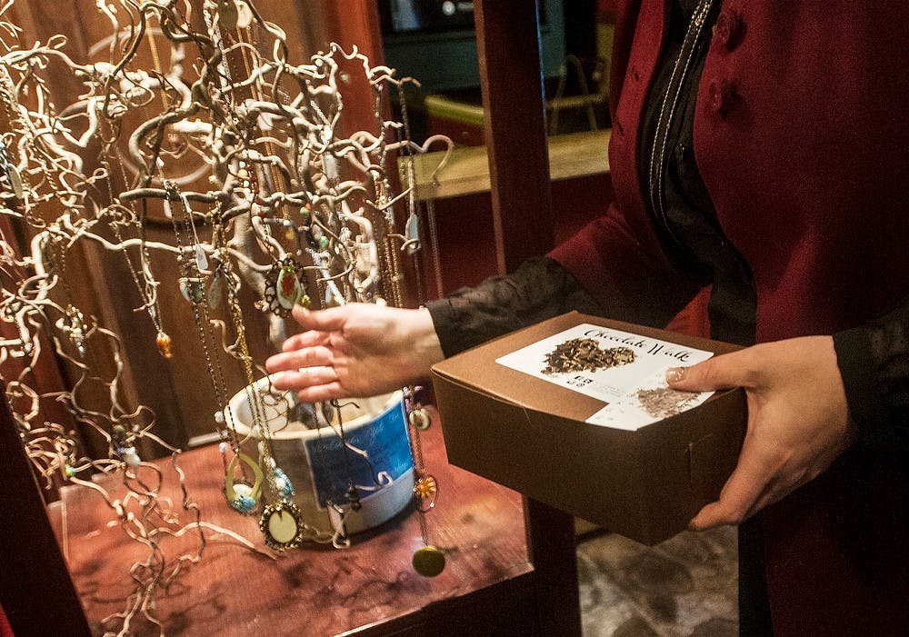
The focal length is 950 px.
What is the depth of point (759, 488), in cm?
62.9
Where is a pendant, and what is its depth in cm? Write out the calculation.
Location: (241, 490)
Edge pixels: (242, 453), (244, 514)
Apparent span = √((244 − 242)² + (514 − 453)²) = 61 px
Physical span ≈ 5.5 cm
Depth = focal length × physical span ÷ apparent span = 950 × 5.5 ÷ 61 = 85.7 cm
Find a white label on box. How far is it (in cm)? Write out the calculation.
Location: (612, 373)
Edge pixels: (499, 358), (710, 393)
Apparent span = √((710 − 499)² + (393 − 358)²) = 214 px
Physical span ≈ 15.1 cm
Depth = focal length × physical span ÷ apparent span = 950 × 15.1 ÷ 214 = 67.0 cm
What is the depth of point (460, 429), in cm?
70.0
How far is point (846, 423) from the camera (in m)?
0.615
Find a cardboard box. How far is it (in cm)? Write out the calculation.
Location: (583, 451)
Edge pixels: (435, 396), (727, 475)
Apparent span = √((727 − 435)² + (475 − 396)²) = 302 px
Physical span ≈ 20.0 cm
Depth = focal length × physical span ÷ apparent span = 950 × 20.0 ÷ 302 = 62.9 cm
